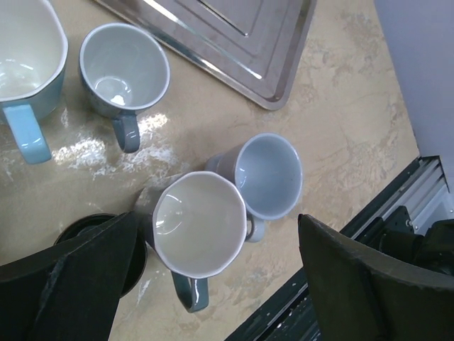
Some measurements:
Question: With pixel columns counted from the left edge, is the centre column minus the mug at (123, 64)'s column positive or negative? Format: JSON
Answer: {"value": "positive"}

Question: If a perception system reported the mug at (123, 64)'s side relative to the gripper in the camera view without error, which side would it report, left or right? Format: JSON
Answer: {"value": "left"}

